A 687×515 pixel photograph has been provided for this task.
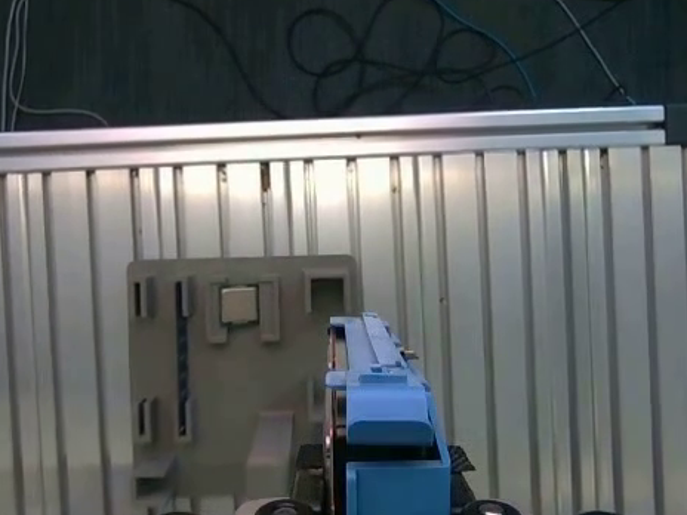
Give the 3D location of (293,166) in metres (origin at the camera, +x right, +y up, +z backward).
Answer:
(-0.046, 0.084, -0.540)

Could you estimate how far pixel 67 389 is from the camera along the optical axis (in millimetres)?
534

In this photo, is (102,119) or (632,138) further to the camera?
(102,119)

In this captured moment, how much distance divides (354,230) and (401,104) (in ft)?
3.02

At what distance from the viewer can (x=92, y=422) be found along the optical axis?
1.758 feet

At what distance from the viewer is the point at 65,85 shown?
53.24 inches

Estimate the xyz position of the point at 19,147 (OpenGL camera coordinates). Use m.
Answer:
(-0.294, 0.101, -0.526)

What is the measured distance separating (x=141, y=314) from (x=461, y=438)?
1.026ft

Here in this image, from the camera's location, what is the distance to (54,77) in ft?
4.43

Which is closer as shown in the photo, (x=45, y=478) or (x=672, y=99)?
(x=45, y=478)

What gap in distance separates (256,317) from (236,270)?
47mm

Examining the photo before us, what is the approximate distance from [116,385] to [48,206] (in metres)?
0.18

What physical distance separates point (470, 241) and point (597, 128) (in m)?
0.16

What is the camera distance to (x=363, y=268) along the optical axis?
0.55 meters

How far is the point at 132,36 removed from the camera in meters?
1.36

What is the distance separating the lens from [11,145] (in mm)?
526

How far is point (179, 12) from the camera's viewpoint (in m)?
1.36

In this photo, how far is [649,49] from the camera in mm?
1419

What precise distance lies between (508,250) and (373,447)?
45.5 centimetres

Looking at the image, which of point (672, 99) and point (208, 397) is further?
point (672, 99)

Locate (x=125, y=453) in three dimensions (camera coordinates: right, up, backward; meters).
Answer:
(-0.201, -0.180, -0.538)
